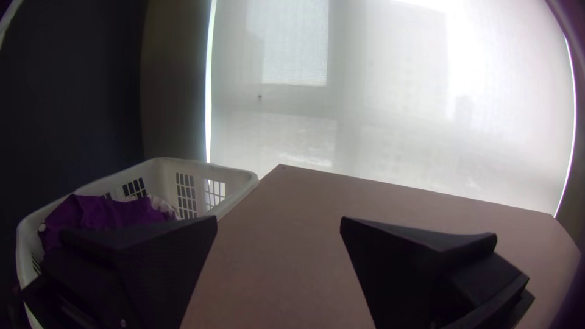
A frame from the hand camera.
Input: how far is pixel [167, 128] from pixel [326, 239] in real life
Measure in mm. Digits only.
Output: 939
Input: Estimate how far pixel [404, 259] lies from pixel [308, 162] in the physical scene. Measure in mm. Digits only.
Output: 660
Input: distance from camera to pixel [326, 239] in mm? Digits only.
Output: 298
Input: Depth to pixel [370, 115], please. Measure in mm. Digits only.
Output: 590
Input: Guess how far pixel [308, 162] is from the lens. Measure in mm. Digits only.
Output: 713
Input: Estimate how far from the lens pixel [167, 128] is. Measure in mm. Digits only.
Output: 934
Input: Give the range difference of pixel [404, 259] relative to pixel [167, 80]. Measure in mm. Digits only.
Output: -793
